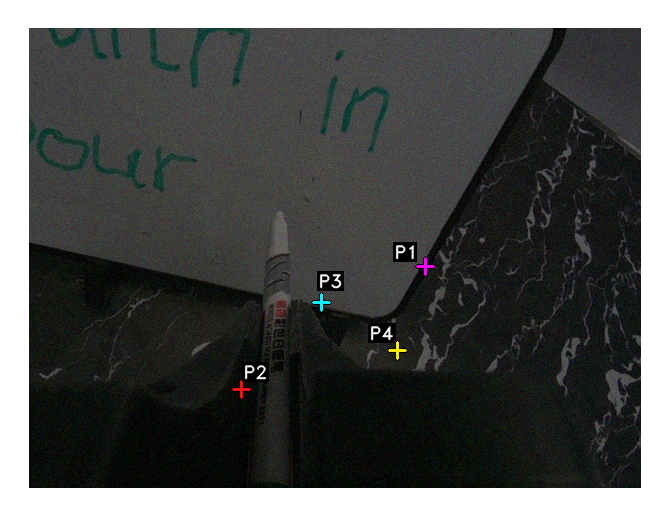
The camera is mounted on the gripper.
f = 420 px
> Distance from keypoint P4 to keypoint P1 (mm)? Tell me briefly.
The actual distance between keypoint P1 and keypoint P4 is close to 83mm.
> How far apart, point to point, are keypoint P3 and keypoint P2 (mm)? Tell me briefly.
As the crow flies, keypoint P3 to keypoint P2 is 197mm.
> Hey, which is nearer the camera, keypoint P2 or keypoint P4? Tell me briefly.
Out of keypoint P2 and keypoint P4, closest to the camera is keypoint P2.
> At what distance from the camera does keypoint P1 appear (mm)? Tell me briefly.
Along the camera's viewing axis, keypoint P1 is 278mm out.
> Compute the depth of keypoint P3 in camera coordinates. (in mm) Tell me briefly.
Keypoint P3 has a depth from the camera of 283mm.
